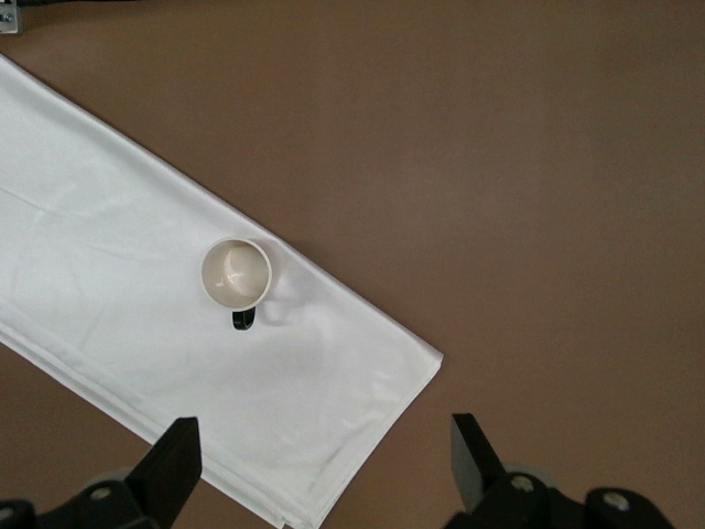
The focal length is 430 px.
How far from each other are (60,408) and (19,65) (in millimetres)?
423

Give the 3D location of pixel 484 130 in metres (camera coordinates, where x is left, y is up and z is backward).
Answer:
(-0.150, 0.158, -0.496)

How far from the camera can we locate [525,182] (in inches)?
19.67

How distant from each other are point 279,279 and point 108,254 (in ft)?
0.701

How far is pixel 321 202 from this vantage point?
508 mm

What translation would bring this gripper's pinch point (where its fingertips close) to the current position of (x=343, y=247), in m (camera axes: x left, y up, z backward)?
(0.004, 0.082, -0.350)

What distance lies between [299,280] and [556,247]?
0.311 metres

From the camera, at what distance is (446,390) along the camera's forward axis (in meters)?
0.526

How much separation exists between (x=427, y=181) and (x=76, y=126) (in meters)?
0.424

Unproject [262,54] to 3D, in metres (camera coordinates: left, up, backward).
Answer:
(0.108, 0.247, -0.495)

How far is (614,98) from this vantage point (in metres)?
0.490

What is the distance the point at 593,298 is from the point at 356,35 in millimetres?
419

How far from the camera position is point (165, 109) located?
1.647 ft

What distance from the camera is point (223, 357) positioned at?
0.530 meters

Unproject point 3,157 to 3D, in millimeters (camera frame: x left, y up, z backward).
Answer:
(425, 132, -512)

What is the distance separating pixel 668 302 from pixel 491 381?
0.232m

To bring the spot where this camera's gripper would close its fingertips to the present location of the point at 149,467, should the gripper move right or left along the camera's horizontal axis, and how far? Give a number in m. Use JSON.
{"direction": "left", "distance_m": 0.046}

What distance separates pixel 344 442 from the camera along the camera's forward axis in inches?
21.08

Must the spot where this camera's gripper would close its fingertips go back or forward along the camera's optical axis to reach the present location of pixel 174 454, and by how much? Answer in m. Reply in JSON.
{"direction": "back", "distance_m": 0.036}

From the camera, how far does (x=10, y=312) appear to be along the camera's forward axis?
1.743ft

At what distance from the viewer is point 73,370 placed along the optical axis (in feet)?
1.757

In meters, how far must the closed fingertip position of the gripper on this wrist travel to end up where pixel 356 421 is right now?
0.393
